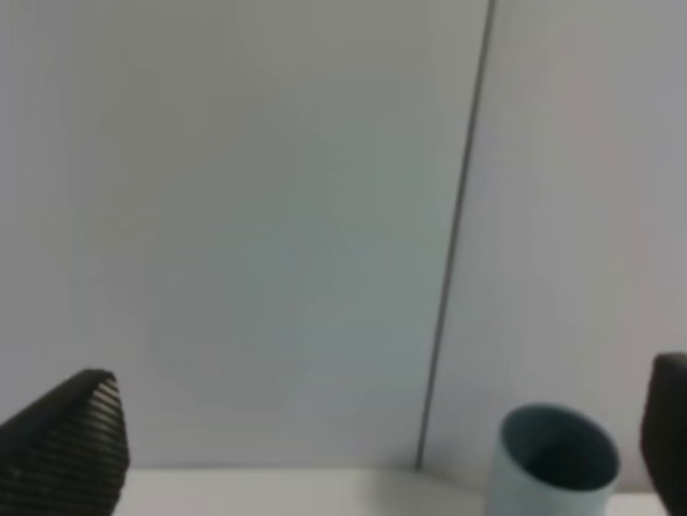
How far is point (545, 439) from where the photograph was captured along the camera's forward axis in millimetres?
452

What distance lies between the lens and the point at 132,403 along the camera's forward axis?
1.639ft

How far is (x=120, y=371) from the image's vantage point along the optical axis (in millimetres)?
487

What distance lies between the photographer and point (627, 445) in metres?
0.546

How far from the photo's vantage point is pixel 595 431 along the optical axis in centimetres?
43.3

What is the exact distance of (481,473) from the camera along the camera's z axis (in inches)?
20.89

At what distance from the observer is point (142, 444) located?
0.518 metres
